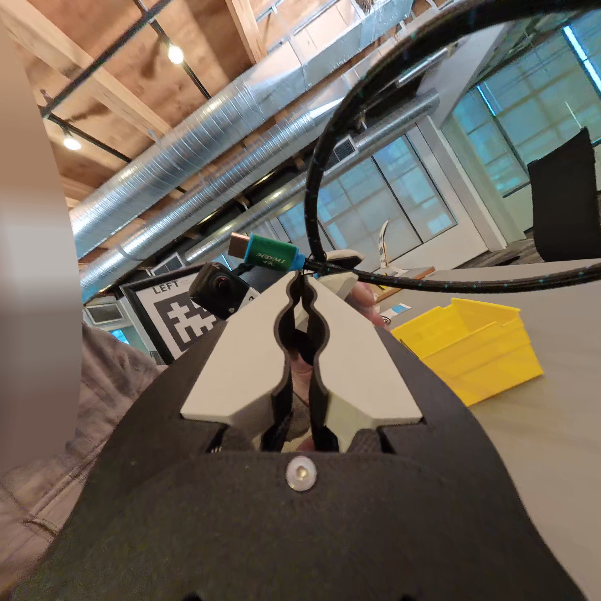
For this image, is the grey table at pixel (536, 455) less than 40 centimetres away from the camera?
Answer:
yes
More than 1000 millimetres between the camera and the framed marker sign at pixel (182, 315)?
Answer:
no
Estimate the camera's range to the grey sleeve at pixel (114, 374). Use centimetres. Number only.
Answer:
31.7
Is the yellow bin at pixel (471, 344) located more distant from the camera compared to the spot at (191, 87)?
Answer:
no
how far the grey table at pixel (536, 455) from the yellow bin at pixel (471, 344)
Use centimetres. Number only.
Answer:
14.1
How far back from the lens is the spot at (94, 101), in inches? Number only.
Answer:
88.8
